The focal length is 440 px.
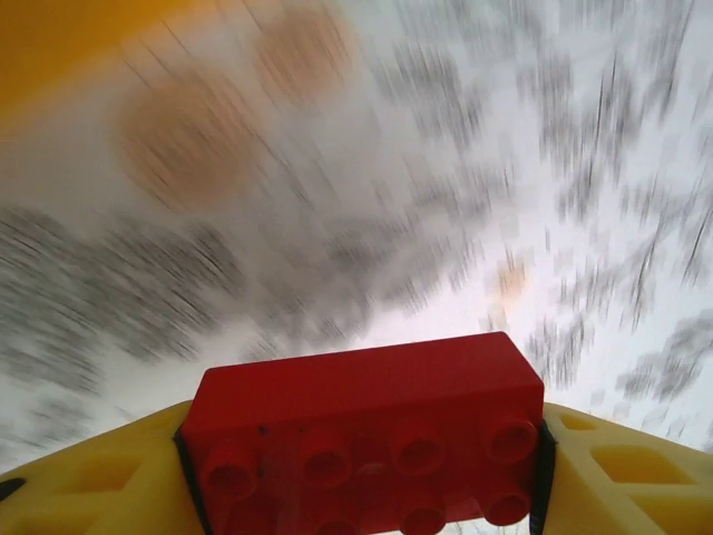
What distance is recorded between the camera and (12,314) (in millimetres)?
130

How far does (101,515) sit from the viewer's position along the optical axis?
56 millimetres

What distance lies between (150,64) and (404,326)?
11.0 centimetres

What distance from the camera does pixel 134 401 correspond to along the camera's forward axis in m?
0.140

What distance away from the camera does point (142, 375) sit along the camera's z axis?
13.8cm

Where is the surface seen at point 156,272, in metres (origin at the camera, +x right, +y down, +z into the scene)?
(-0.063, 0.001, 0.133)

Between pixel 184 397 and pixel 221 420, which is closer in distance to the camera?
pixel 221 420

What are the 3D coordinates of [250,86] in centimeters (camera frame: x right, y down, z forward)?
(-3.2, -5.3, 12.6)

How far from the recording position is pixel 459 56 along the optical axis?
131mm

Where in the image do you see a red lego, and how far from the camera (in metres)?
(362,385), 0.078 metres

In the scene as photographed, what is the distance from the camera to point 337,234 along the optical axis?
13.7 cm

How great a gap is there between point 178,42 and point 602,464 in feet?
0.464

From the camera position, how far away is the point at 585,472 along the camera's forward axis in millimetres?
62

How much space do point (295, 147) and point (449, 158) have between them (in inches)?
1.89

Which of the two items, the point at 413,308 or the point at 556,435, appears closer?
the point at 556,435

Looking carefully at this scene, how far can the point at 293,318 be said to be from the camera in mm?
141

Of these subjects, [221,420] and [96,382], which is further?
[96,382]

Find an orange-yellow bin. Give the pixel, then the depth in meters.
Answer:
(67,33), 0.118 meters
